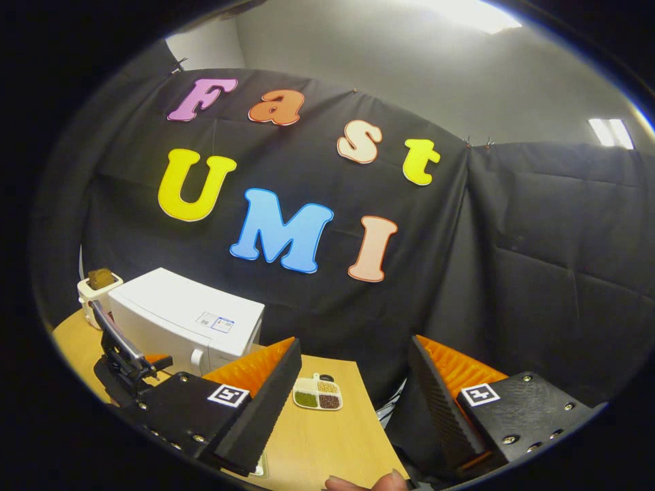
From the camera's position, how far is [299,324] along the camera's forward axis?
32.84 inches

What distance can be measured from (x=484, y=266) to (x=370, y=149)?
745 mm

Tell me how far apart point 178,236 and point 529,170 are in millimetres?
1473

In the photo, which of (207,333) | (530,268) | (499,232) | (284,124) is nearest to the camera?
(207,333)

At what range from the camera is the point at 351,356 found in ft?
2.810

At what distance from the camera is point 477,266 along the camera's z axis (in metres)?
0.744

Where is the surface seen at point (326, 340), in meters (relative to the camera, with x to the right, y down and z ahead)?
(-0.014, 0.453, 0.847)

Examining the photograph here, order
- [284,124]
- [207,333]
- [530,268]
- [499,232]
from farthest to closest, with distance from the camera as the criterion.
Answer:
[284,124]
[499,232]
[530,268]
[207,333]

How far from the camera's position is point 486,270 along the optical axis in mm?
691

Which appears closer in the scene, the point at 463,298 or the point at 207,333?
the point at 207,333

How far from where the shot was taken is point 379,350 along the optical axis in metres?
0.873

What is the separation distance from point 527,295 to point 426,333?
453 millimetres

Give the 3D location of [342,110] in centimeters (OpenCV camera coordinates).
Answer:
(4.5, -71.8, 84.3)

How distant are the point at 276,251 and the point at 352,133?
2.174 feet

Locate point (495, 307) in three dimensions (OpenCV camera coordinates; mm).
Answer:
(587, 250, 583)

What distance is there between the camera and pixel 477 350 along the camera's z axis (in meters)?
0.569

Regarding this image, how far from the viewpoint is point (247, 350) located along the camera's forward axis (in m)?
0.433

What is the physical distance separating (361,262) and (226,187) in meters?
0.635

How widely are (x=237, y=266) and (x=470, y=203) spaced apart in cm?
109.0

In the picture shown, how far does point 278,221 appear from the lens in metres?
0.814

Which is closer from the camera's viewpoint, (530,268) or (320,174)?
(530,268)

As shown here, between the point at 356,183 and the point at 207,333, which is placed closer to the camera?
the point at 207,333

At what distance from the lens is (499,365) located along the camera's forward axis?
0.451 meters
